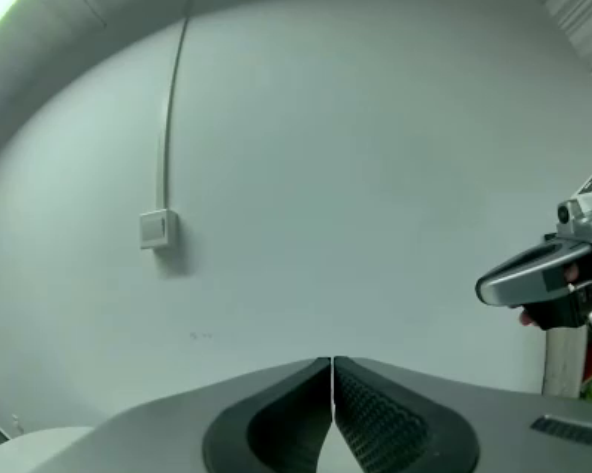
What's the distance to point [524, 166] from the camera position (centimeters)?
43.7 centimeters
How far does the camera sit from point [217, 257] (centimeters)?
52.5 centimeters
What depth would a depth sensor at the camera report for point [168, 283] (centimeters)?
53.8 centimeters
I want to know how far point [426, 313] is from the camera. (in centimeters)
43.7 centimeters
How far from the camera would you say point [245, 209] is (centimeters)?
52.7 centimeters
From point [426, 313], how far is point [238, 319] (centimeters)?
43.8 centimeters
Are the camera and point [165, 292] separated by more than 20 centimeters? Answer yes or no.
Yes
